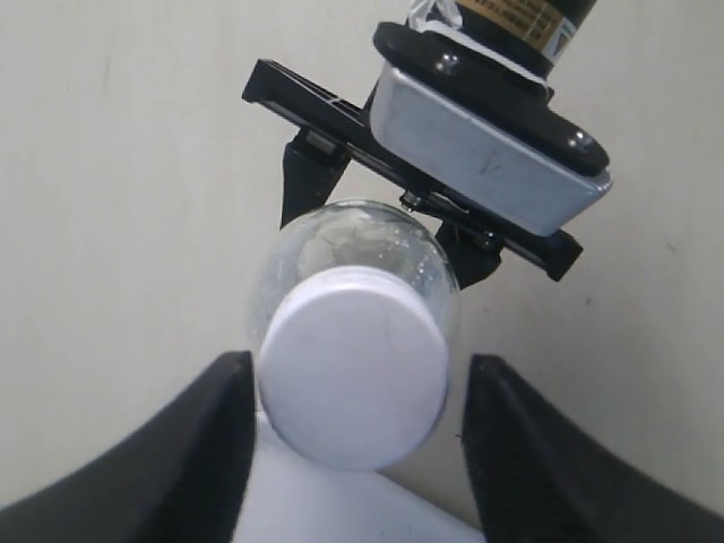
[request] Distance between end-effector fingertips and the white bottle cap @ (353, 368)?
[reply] 15 millimeters
